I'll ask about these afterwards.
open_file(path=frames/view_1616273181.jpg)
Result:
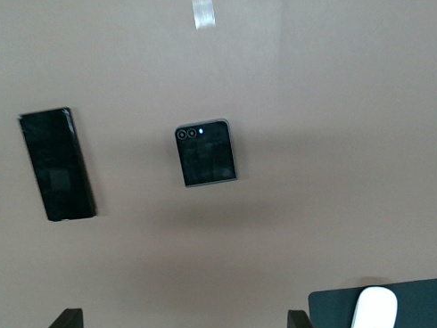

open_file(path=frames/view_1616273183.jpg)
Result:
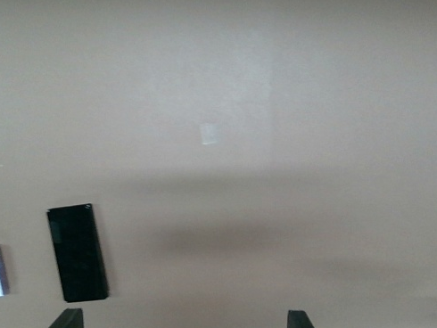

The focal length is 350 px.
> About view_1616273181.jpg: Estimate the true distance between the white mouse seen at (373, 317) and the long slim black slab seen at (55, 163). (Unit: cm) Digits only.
51
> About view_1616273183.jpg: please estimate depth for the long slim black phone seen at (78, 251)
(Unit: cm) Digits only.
55
